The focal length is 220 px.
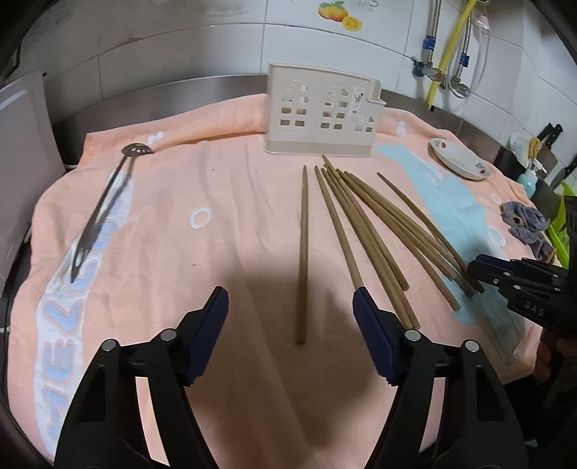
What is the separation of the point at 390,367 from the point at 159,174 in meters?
0.33

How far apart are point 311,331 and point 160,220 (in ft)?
0.60

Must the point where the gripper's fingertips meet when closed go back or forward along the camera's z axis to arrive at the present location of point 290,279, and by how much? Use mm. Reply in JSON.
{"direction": "forward", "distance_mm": 50}

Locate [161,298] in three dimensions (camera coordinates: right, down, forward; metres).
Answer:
(-0.102, 0.052, 0.150)

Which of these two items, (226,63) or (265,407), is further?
(226,63)

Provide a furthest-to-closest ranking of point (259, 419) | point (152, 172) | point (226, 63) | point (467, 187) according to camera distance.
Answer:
point (467, 187), point (226, 63), point (152, 172), point (259, 419)

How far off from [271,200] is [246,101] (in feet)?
0.74

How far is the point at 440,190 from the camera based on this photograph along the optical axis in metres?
0.33

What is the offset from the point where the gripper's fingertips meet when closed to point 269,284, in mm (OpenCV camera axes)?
(-16, 6, 44)

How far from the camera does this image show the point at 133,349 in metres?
0.06

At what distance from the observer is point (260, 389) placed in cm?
11.6

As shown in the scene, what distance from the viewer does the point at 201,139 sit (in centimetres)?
33.9

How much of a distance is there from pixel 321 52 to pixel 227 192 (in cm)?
35.0

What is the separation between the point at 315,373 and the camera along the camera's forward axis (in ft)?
0.42

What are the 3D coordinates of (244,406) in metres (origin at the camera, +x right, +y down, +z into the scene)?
(-0.029, 0.109, 0.106)

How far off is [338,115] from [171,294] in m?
0.32

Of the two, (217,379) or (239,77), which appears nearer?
(217,379)

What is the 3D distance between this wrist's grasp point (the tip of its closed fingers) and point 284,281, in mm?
48

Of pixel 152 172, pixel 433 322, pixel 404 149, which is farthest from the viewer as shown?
pixel 404 149

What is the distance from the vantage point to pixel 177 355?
6.4 cm

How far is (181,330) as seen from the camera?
7.5cm

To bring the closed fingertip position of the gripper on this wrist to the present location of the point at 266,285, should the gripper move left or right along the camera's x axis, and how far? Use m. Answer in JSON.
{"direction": "left", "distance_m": 0.019}

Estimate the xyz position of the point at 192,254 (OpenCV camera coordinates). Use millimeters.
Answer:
(-87, 18, 184)

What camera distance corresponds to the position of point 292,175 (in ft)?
0.95

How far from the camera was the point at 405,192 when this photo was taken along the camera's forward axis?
30.2 centimetres

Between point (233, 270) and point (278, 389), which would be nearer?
point (278, 389)

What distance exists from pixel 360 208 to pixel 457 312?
162mm
